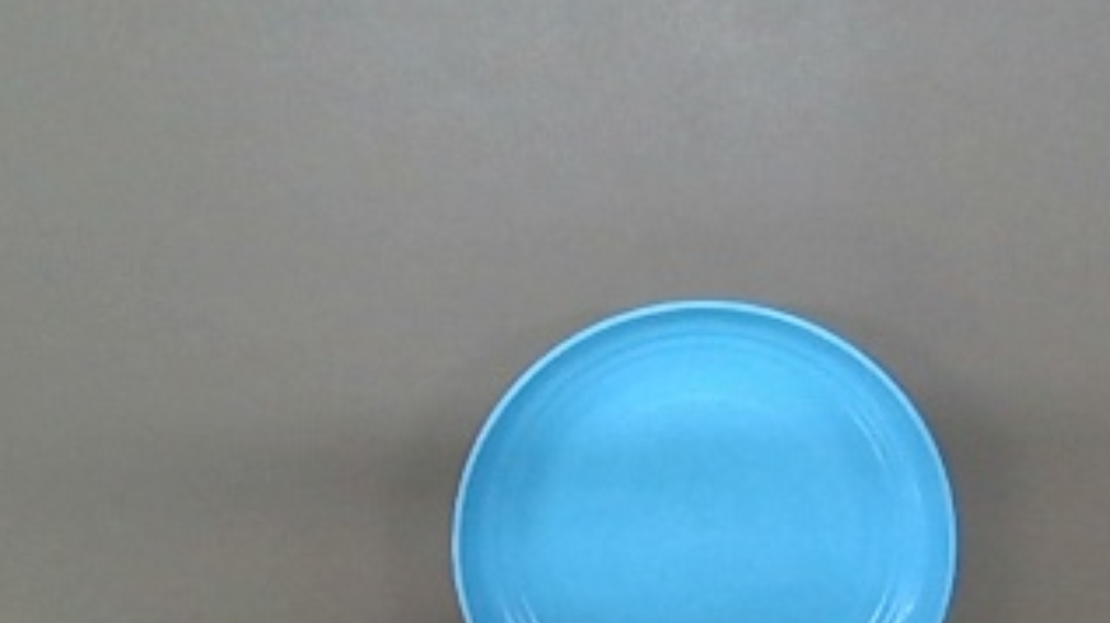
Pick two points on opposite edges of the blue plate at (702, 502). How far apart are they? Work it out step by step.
Physical size ≈ 19.6 cm
Opposite edges: (456, 544), (954, 544)
Size in pixels = 954 − 456 = 498 px
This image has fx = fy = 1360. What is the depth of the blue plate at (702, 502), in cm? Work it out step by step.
Depth = focal length × physical size / size in pixels = 1360 × 19.6 / 498 = 53.5 cm
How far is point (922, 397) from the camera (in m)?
0.547
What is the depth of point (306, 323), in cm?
54.1
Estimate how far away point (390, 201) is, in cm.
53.3
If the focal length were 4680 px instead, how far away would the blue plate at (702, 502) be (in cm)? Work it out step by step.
Depth = focal length × physical size / size in pixels = 4680 × 19.6 / 498 = 184.2 cm
